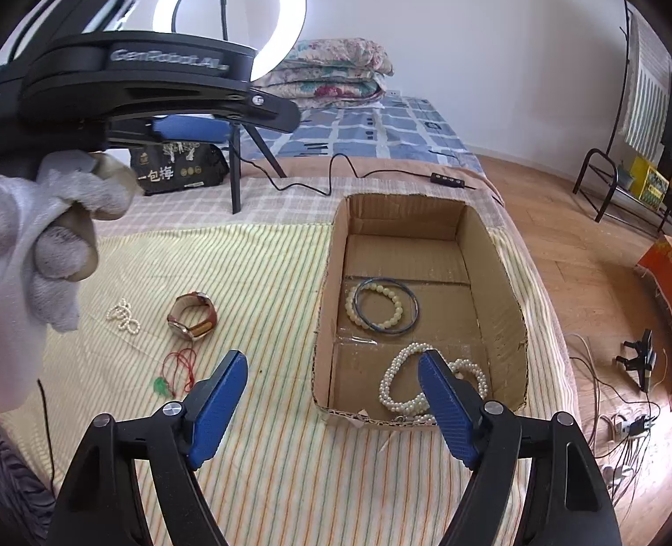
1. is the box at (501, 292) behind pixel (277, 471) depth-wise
Yes.
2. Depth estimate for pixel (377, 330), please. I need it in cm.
Maybe 25.6 centimetres.
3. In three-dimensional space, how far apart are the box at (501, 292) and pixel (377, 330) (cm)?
My estimate is 13.1 centimetres.
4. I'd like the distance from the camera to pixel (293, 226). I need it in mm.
That's 383 millimetres.
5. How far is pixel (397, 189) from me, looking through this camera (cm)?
Depth: 45.5 centimetres.
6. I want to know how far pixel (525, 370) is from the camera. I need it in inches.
About 6.4 inches from the camera.
